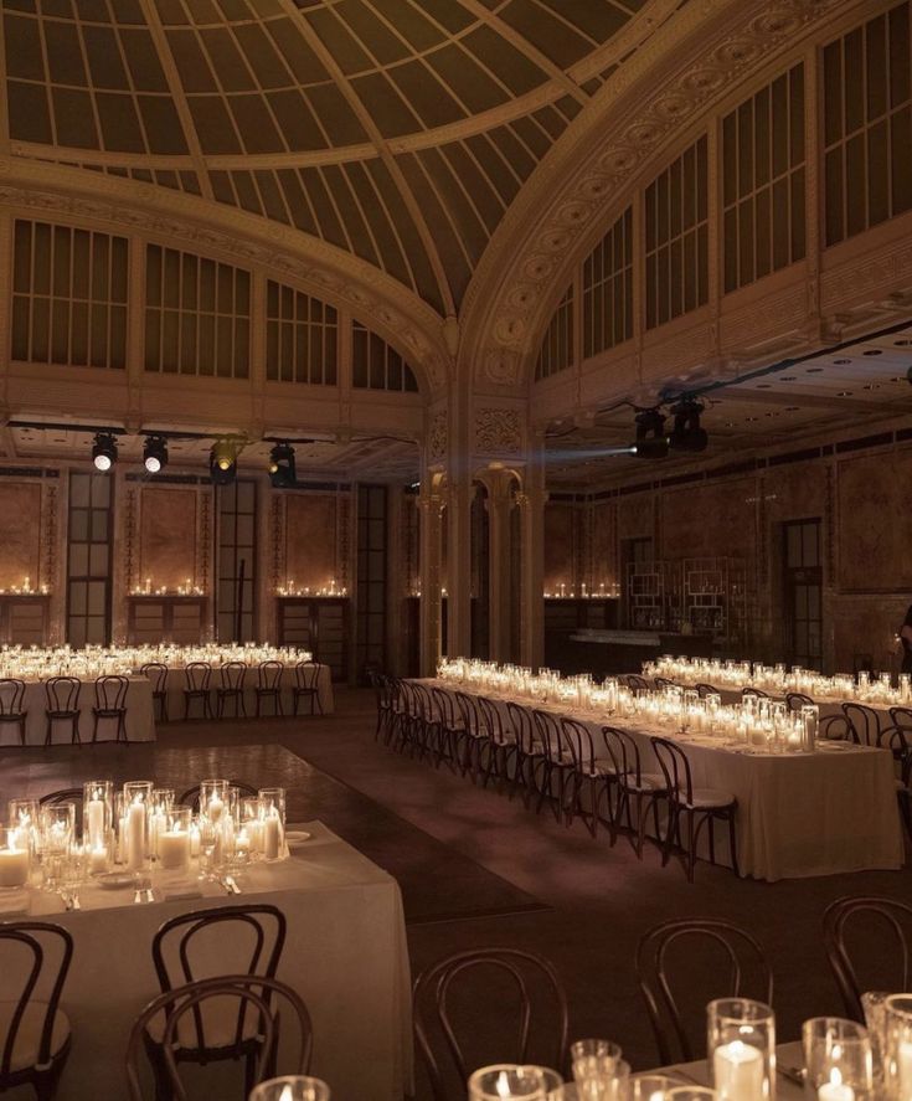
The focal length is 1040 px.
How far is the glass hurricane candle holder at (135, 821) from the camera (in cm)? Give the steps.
Opposite edges: (137, 781), (133, 871)
True size ≈ 39.3 cm
Apparent size = √((137 - 133)² + (871 - 781)²) = 90 px
Depth = focal length × true size / apparent size = 1040 × 39.3 / 90 = 454.1 cm
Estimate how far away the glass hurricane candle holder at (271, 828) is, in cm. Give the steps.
Opposite edges: (271, 787), (275, 860)
True size ≈ 32.7 cm
Apparent size = √((275 - 271)² + (860 - 787)²) = 73 px
Depth = focal length × true size / apparent size = 1040 × 32.7 / 73 = 465.9 cm
